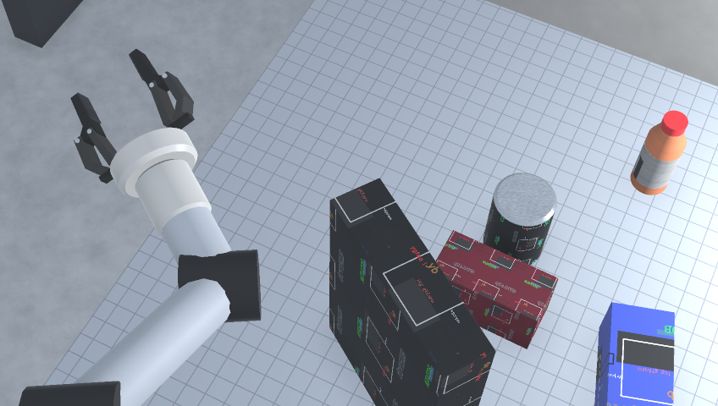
Are the camera and the can at pixel (521, 216) separated by more than 0.7 meters? Yep
Camera-to-bottle at pixel (660, 154) range in m? 1.32
Is it the case that the box at pixel (497, 288) is closer to the camera than point (692, 117)? Yep
Which one is farther, camera-wise: point (5, 342) or point (350, 314)? point (5, 342)
distance camera point (370, 337)
I need it in m. 1.12
What is the distance between the bottle at pixel (660, 154) and the box at pixel (497, 288), measured point to point in m? 0.28
Can you estimate how far point (350, 314) is from the can at pixel (521, 216) in m? 0.24
Which is more close to camera, point (493, 236) or point (146, 129)? point (493, 236)
